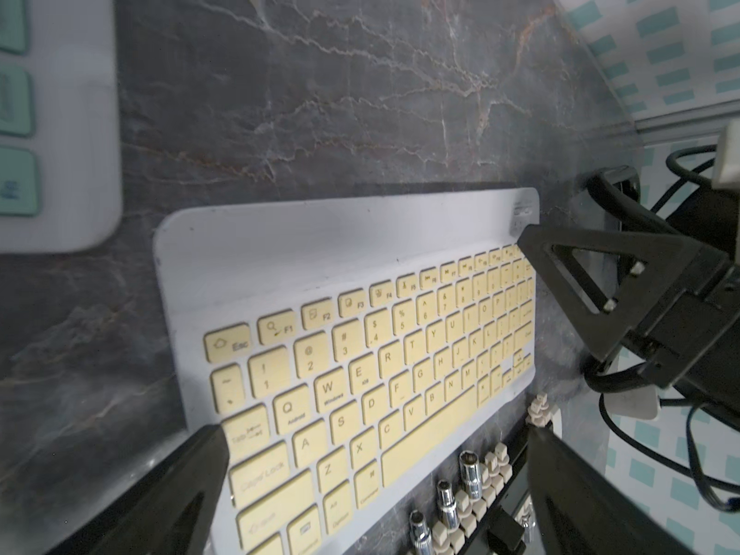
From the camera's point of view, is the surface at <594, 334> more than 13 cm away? yep
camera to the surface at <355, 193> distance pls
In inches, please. 5.3 in
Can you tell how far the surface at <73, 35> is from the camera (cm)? 7.3 cm
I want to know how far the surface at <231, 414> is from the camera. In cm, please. 10.8 cm
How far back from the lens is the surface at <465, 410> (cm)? 20.4 cm
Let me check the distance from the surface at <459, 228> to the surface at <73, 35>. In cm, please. 16.5 cm
